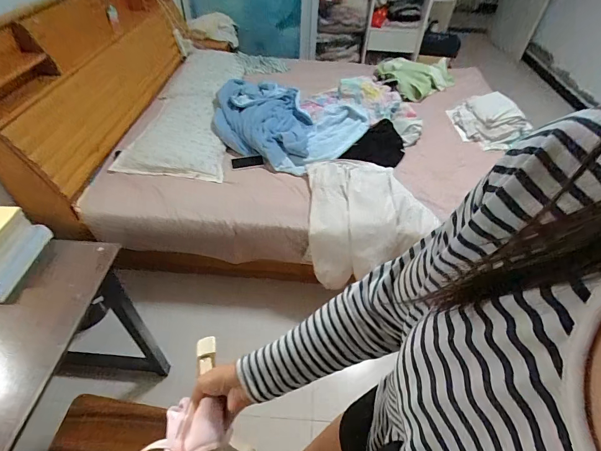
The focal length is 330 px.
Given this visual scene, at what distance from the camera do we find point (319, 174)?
151.1 cm

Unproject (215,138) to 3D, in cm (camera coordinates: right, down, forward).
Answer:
(-42.3, -43.3, 166.6)

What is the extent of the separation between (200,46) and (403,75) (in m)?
1.483

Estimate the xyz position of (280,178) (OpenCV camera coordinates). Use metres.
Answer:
(-0.093, -0.217, 1.546)

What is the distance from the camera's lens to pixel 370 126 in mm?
1790

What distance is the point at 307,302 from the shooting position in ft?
5.644

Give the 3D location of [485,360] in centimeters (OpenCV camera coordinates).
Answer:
(11.5, 8.4, 20.7)

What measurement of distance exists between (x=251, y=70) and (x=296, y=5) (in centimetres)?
57.3

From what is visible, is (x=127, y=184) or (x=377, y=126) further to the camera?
(x=377, y=126)

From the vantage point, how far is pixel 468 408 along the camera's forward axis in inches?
8.31

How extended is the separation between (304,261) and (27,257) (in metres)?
0.986

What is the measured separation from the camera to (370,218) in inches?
53.26

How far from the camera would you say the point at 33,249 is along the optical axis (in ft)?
2.708

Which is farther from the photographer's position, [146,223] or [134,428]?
[146,223]

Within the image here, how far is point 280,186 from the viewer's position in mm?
1510

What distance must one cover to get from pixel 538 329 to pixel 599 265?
4.6 centimetres

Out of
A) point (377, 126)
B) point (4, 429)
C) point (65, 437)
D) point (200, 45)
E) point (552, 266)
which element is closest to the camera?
point (552, 266)

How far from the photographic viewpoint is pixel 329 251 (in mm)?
1329

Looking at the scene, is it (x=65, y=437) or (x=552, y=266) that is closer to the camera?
(x=552, y=266)

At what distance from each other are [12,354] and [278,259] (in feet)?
3.384

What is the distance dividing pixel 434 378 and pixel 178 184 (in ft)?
4.662

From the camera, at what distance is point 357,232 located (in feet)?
4.403

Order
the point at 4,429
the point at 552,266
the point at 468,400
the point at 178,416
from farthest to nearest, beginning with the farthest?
the point at 4,429 > the point at 178,416 > the point at 468,400 > the point at 552,266
